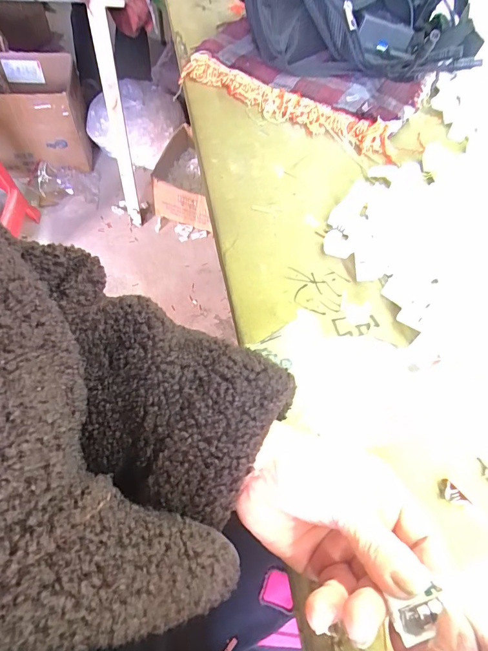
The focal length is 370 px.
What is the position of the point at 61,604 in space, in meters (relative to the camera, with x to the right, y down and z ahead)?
(-0.058, 0.089, 0.118)

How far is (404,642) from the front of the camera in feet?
0.52

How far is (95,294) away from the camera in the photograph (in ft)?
0.87

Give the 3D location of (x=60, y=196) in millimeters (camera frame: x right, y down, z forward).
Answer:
(-659, -464, 1333)

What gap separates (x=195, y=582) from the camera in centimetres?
16.3

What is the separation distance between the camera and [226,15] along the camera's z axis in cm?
57.6

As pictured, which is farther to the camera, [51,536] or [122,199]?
[122,199]

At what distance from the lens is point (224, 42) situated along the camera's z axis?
0.50 meters

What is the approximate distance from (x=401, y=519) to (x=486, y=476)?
0.344ft

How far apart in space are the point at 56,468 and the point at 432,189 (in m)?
0.43

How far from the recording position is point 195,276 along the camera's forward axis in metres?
1.27

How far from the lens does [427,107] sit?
0.49m

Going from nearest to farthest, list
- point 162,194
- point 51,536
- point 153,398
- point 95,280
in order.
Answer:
point 51,536 → point 153,398 → point 95,280 → point 162,194

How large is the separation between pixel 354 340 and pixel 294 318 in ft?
0.17

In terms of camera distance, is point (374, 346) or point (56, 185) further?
point (56, 185)

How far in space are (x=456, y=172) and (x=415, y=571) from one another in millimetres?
434

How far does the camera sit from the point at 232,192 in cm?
37.8

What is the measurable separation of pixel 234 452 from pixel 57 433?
0.290 feet

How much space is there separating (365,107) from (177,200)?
933mm

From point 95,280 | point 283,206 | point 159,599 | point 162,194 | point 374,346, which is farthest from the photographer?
point 162,194

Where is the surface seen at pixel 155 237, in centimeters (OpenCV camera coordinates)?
(-31.4, -31.2, 132.6)

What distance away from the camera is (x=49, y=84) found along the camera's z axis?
1293 mm

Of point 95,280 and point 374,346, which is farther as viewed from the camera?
point 374,346
